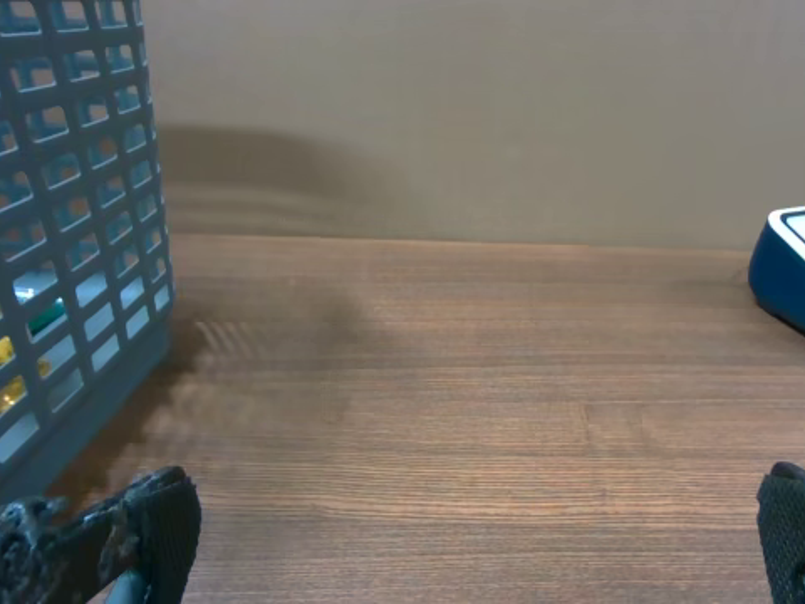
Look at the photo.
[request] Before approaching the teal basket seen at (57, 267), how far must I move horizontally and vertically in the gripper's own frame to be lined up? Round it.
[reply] left by 21cm, down by 3cm
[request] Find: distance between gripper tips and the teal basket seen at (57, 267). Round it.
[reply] 27cm
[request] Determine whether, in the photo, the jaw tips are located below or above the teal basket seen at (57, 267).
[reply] below
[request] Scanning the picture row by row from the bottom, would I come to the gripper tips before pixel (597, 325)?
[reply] yes
